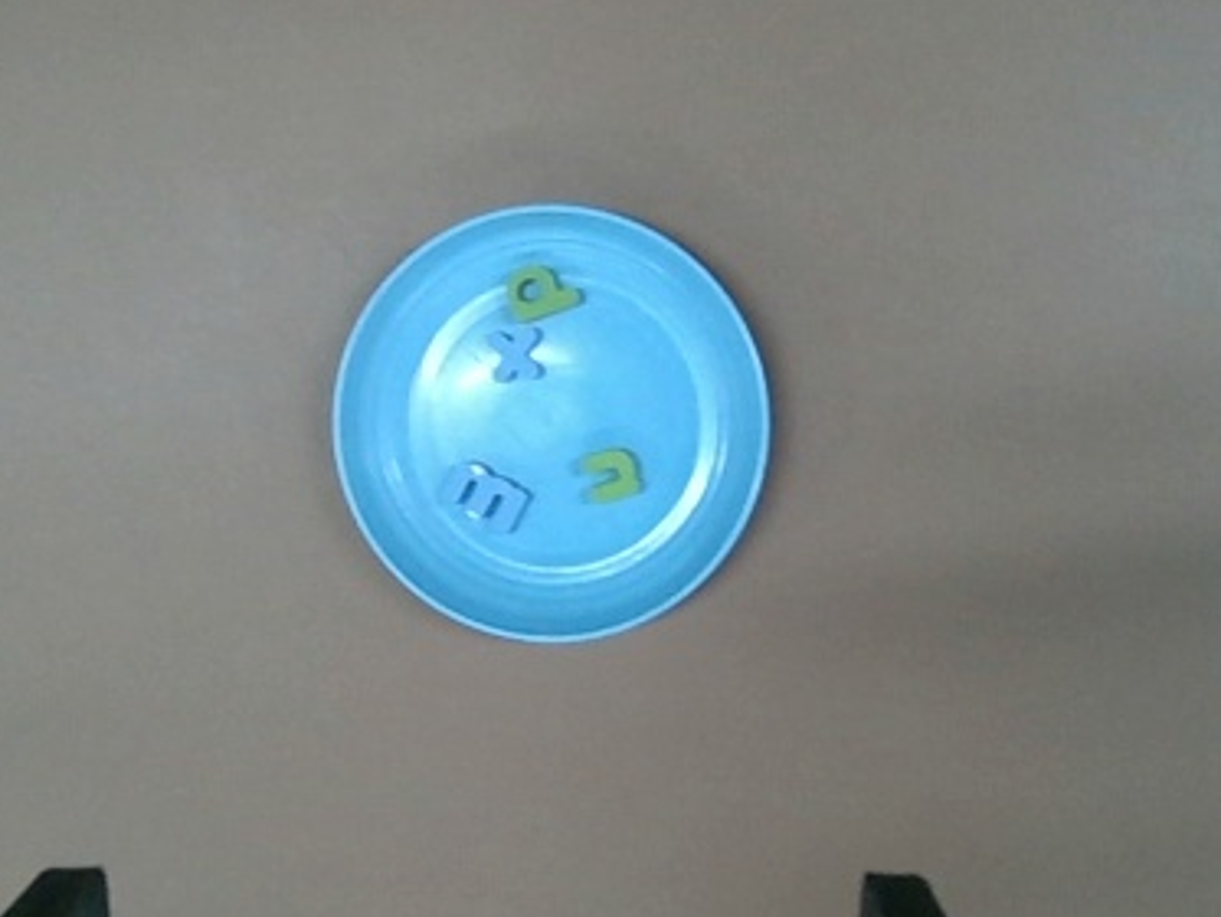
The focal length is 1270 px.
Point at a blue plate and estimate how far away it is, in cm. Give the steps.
Location: (659, 558)
Opposite edges: (332, 422), (770, 422)
Size in pixels = 770 − 332 = 438 px
Physical size ≈ 20.1 cm
Distance from the camera = focal length × physical size ÷ size in pixels = 1270 × 20.1 ÷ 438 = 58.3 cm
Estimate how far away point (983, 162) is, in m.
0.578
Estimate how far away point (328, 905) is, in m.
0.638
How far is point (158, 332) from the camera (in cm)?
61.8
